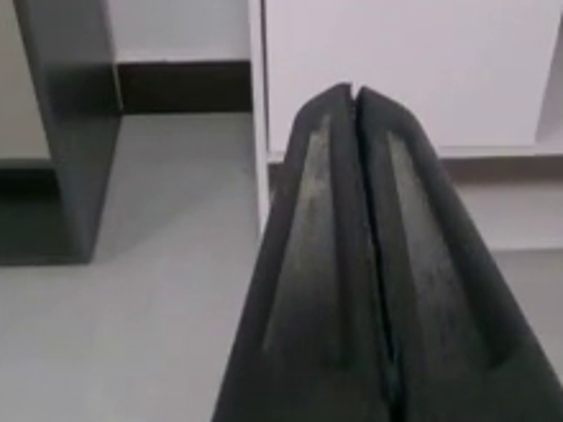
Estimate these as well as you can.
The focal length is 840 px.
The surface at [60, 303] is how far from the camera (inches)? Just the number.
33.1
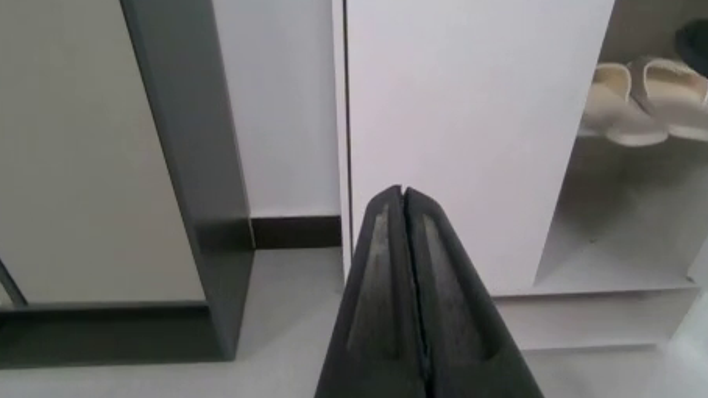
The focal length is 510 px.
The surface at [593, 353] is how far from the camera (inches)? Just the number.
30.6
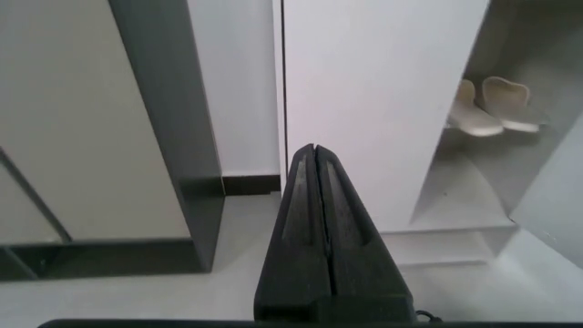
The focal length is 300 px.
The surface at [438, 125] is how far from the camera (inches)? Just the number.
18.1
